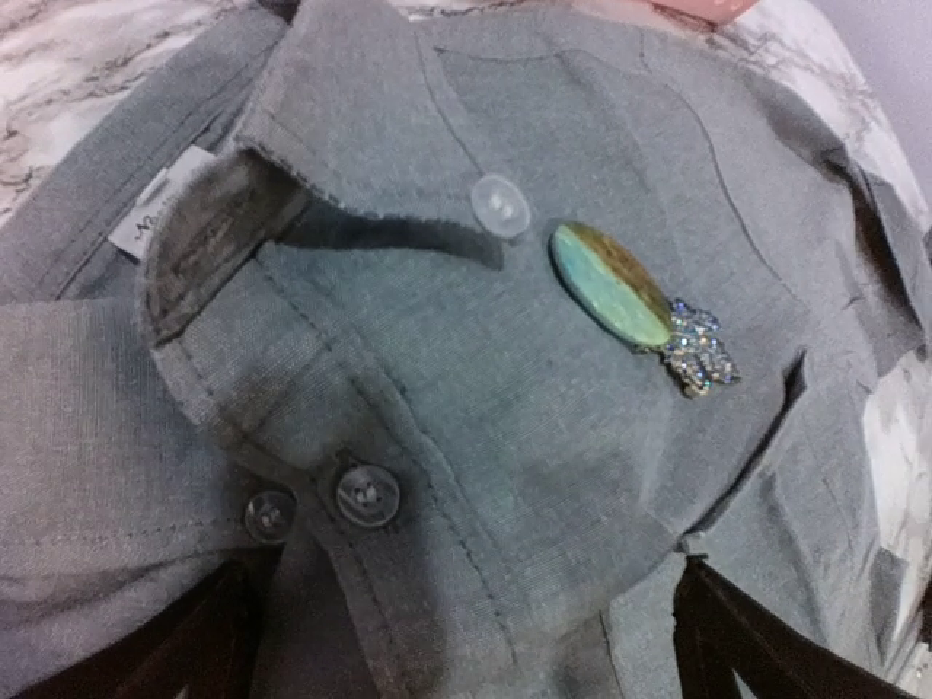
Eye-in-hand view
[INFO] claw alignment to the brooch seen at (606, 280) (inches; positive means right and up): (+1, +2)
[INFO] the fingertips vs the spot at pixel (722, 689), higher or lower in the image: higher
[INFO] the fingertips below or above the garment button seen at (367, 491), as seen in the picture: below
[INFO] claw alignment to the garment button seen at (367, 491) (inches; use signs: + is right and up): (-1, +1)
